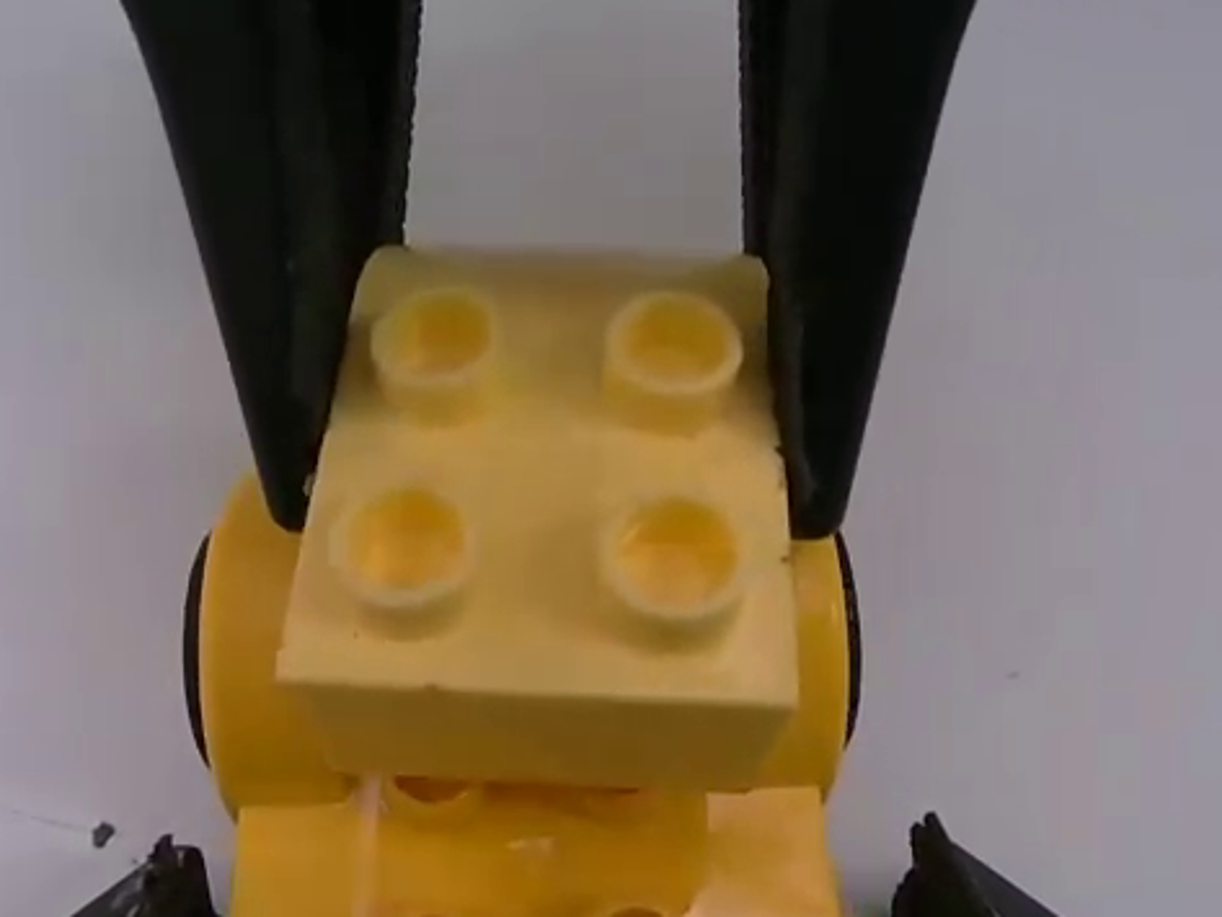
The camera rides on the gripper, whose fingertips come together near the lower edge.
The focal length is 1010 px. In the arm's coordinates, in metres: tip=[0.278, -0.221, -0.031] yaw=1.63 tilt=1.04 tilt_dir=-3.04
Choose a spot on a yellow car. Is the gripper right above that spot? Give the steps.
Yellow car: at (543, 876)
Spot straight below the gripper: (546, 902)
Offset right in the image ≈ 0.000 m
Offset up in the image ≈ 0.000 m
Image right, in the arm's axes = (cos(yaw), sin(yaw)) = (cos(1.63), sin(1.63)) = (-0.059, 0.998)
Image up, in the arm's axes = (-sin(yaw), cos(yaw)) = (-0.998, -0.059)
Move = offset right * image right + offset up * image up = 0.000 * (-0.059, 0.998) + 0.000 * (-0.998, -0.059) = (0.000, 0.000) m
Goal = tip + move = (0.278, -0.221) + (0.000, 0.000) = (0.278, -0.221) m
Distance to move = sqrt(0.000^2 + 0.000^2) = 0.000 m
Lined up (within 0.02 m)? 0.000 < 0.02, so yes
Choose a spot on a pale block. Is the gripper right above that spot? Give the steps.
Pale block: at (538, 502)
Spot straight below the gripper: (546, 902)
Offset right in the image ≈ 0.002 m
Offset up in the image ≈ 0.019 m
Image right, in the arm's axes = (cos(yaw), sin(yaw)) = (cos(1.63), sin(1.63)) = (-0.059, 0.998)
Image up, in the arm's axes = (-sin(yaw), cos(yaw)) = (-0.998, -0.059)
Move = offset right * image right + offset up * image up = 0.002 * (-0.059, 0.998) + 0.019 * (-0.998, -0.059) = (-0.019, 0.001) m
Goal = tip + move = (0.278, -0.221) + (-0.019, 0.001) = (0.259, -0.220) m
Distance to move = sqrt((-0.019)^2 + 0.001^2) = 0.019 m
Lined up (within 0.02 m)? 0.019 < 0.02, so yes
